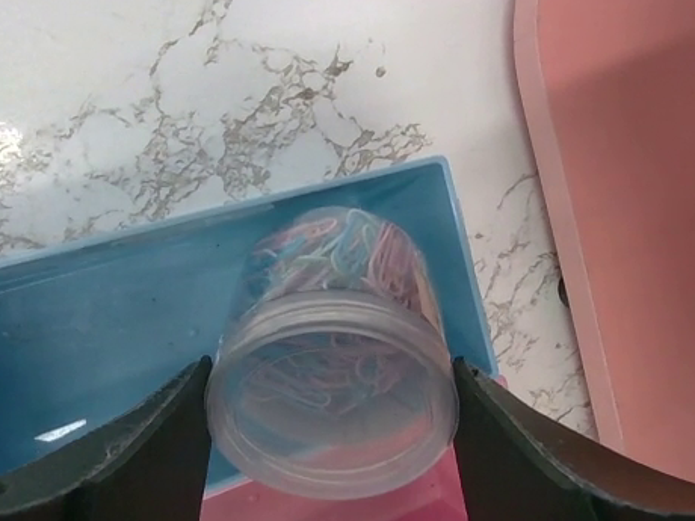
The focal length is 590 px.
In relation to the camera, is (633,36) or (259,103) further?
(633,36)

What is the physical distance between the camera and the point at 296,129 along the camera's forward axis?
0.243 metres

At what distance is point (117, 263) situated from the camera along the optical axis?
0.215 meters

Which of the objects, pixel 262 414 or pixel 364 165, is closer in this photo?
pixel 262 414

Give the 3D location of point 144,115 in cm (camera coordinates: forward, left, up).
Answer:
(22.1, 7.6, 5.4)

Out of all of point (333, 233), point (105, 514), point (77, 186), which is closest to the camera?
point (105, 514)

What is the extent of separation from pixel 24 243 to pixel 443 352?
0.155 m

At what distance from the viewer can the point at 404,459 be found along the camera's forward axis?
143 mm

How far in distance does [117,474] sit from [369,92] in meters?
0.204

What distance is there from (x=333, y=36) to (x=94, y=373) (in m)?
0.163

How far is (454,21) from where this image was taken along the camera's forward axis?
269 millimetres

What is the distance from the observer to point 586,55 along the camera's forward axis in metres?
0.261

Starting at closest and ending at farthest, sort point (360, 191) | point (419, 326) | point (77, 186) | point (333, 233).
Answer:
1. point (419, 326)
2. point (333, 233)
3. point (360, 191)
4. point (77, 186)

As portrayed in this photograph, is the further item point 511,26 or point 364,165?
point 511,26

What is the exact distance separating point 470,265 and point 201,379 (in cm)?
9.5

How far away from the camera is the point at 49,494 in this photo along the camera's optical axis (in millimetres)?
70

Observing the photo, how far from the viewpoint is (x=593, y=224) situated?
0.865ft

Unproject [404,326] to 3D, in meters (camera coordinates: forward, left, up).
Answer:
(0.135, -0.013, -0.015)

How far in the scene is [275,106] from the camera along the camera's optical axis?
240mm

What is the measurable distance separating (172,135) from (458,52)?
0.132m

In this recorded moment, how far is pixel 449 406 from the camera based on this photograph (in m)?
0.138

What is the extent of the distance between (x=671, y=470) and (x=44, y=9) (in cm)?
33.5

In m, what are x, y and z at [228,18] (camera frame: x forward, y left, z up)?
(0.233, 0.046, 0.093)
